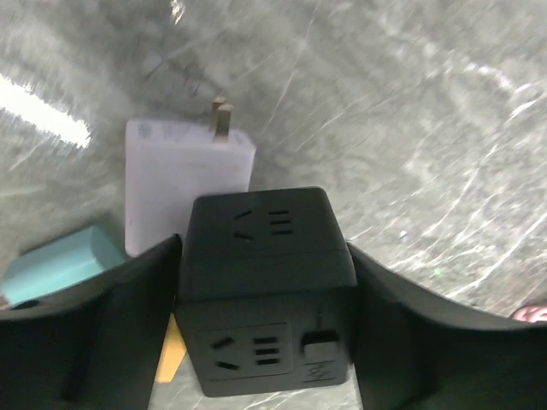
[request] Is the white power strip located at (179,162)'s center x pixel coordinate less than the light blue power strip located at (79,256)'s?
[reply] No.
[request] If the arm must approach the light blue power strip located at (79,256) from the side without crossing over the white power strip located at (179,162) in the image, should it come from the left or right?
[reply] Left.
